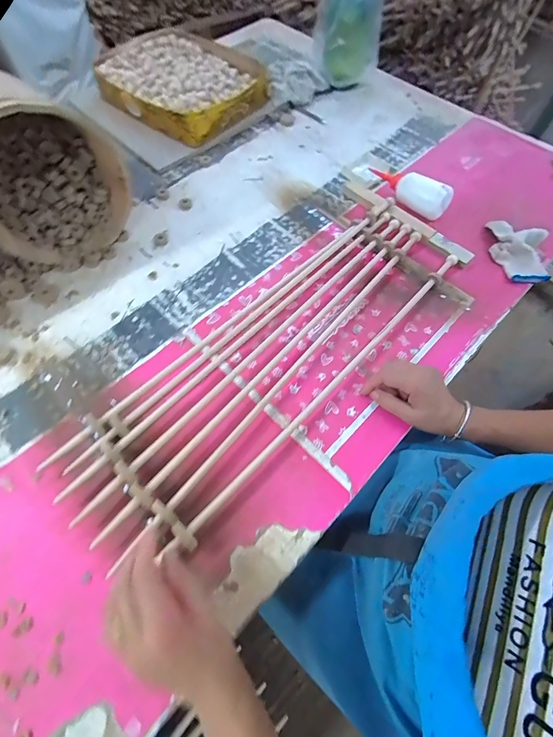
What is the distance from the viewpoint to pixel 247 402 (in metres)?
0.497

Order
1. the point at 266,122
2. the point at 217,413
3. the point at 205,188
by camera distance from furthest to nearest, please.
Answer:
the point at 266,122
the point at 205,188
the point at 217,413

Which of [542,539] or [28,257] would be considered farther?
[28,257]

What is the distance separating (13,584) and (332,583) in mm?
376

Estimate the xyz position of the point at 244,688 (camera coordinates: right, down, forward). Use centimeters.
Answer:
(-2.7, 27.5, 29.3)

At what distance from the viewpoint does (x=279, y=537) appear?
1.359 ft

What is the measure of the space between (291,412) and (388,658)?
293 millimetres

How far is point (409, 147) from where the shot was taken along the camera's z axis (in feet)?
2.555

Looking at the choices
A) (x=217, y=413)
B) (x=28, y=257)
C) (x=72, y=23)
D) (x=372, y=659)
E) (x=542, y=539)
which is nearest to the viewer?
(x=542, y=539)

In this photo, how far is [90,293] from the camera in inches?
22.77

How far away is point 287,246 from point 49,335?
16.98 inches

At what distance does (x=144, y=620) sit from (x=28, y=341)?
45.2cm

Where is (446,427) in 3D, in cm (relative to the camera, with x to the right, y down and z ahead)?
(22.5, 7.7, 45.0)

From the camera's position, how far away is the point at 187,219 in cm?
66.8

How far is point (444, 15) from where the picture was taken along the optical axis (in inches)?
40.84

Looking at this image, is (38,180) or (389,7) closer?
(38,180)

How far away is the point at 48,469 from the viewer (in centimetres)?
43.0

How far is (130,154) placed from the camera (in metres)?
0.731

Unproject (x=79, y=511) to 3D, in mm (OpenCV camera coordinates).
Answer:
(-236, 172, 409)

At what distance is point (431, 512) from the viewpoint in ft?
1.214

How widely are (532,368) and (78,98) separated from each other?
2460mm

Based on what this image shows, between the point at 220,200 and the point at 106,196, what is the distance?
210mm

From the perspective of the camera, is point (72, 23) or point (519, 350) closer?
point (519, 350)
